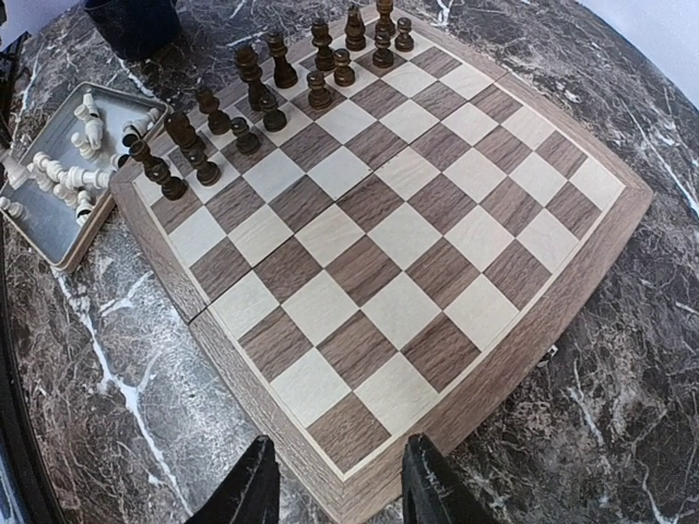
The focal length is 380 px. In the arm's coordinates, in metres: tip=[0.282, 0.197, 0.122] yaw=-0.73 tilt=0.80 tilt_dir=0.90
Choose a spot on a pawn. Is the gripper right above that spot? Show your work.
Pawn: pixel (248, 144)
Spot straight below the gripper: (353, 427)
Offset right in the picture ≈ -0.064 m
Offset up in the picture ≈ 0.168 m
Picture right, in the arm's axes = (cos(yaw), sin(yaw)) = (cos(-0.73), sin(-0.73)) = (0.745, -0.667)
Picture up, in the arm's axes = (-sin(yaw), cos(yaw)) = (0.667, 0.745)
Move = offset right · picture right + offset up · picture up = -0.064 · (0.745, -0.667) + 0.168 · (0.667, 0.745) = (0.064, 0.168) m
Target = tip + move = (0.282, 0.197) + (0.064, 0.168) = (0.346, 0.365) m
Distance to move = √(0.064² + 0.168²) = 0.180 m
Lined up (within 0.02 m)? 0.180 ≥ 0.02, so no
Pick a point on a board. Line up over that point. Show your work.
Board: pixel (375, 272)
Spot straight below the gripper: (353, 427)
Offset right in the picture ≈ 0.012 m
Offset up in the picture ≈ 0.081 m
Picture right, in the arm's axes = (cos(yaw), sin(yaw)) = (cos(-0.73), sin(-0.73)) = (0.745, -0.667)
Picture up, in the arm's axes = (-sin(yaw), cos(yaw)) = (0.667, 0.745)
Move = offset right · picture right + offset up · picture up = 0.012 · (0.745, -0.667) + 0.081 · (0.667, 0.745) = (0.063, 0.052) m
Target = tip + move = (0.282, 0.197) + (0.063, 0.052) = (0.345, 0.249) m
Distance to move = √(0.063² + 0.052²) = 0.082 m
Already lined up (within 0.02 m)? 0.082 ≥ 0.02, so no
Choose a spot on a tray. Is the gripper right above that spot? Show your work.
Tray: pixel (49, 228)
Spot straight below the gripper: (353, 427)
Offset right in the picture ≈ -0.270 m
Offset up in the picture ≈ 0.138 m
Picture right, in the arm's axes = (cos(yaw), sin(yaw)) = (cos(-0.73), sin(-0.73)) = (0.745, -0.667)
Picture up, in the arm's axes = (-sin(yaw), cos(yaw)) = (0.667, 0.745)
Move = offset right · picture right + offset up · picture up = -0.270 · (0.745, -0.667) + 0.138 · (0.667, 0.745) = (-0.109, 0.283) m
Target = tip + move = (0.282, 0.197) + (-0.109, 0.283) = (0.173, 0.480) m
Distance to move = √((-0.109)² + 0.283²) = 0.303 m
Lined up (within 0.02 m)? 0.303 ≥ 0.02, so no
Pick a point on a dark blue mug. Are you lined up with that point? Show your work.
Dark blue mug: pixel (137, 27)
Spot straight below the gripper: (353, 427)
Offset right in the picture ≈ -0.211 m
Offset up in the picture ≈ 0.342 m
Picture right, in the arm's axes = (cos(yaw), sin(yaw)) = (cos(-0.73), sin(-0.73)) = (0.745, -0.667)
Picture up, in the arm's axes = (-sin(yaw), cos(yaw)) = (0.667, 0.745)
Move = offset right · picture right + offset up · picture up = -0.211 · (0.745, -0.667) + 0.342 · (0.667, 0.745) = (0.071, 0.396) m
Target = tip + move = (0.282, 0.197) + (0.071, 0.396) = (0.353, 0.593) m
Distance to move = √(0.071² + 0.396²) = 0.402 m
Lined up (within 0.02 m)? 0.402 ≥ 0.02, so no
